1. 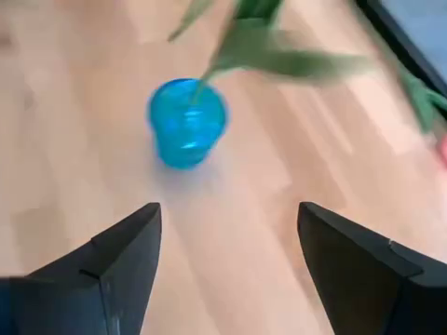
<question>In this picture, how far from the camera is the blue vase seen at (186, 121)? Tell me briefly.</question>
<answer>About 0.247 m.</answer>
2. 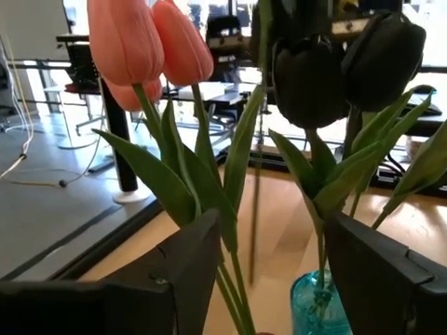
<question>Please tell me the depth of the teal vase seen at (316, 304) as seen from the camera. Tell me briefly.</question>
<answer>Estimated at 0.296 m.</answer>
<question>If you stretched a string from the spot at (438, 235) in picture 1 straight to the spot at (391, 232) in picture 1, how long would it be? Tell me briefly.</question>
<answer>It comes to 0.057 m.</answer>
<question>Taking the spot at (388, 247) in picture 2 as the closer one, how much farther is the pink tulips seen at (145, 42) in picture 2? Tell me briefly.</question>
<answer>The gap is 0.078 m.</answer>
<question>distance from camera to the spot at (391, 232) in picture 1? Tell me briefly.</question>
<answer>Maybe 0.344 m.</answer>
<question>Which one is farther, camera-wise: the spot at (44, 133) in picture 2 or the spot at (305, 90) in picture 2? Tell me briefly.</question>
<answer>The spot at (44, 133) in picture 2, by depth.</answer>
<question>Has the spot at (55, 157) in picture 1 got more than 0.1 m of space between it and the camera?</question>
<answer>Yep.</answer>
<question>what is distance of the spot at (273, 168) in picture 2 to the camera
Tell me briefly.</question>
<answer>I'd say 0.821 m.</answer>
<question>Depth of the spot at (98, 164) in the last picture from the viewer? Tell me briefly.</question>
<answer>Somewhere near 3.070 m.</answer>
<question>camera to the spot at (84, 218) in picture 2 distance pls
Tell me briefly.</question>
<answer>It's roughly 2.211 m from the lens.</answer>
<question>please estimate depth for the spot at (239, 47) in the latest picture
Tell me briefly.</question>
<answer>The depth is 0.285 m.</answer>
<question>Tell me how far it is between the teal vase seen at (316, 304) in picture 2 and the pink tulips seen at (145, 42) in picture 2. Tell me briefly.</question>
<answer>I'd say 0.281 m.</answer>
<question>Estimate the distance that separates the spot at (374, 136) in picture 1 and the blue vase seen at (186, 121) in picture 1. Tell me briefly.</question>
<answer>0.258 m or so.</answer>
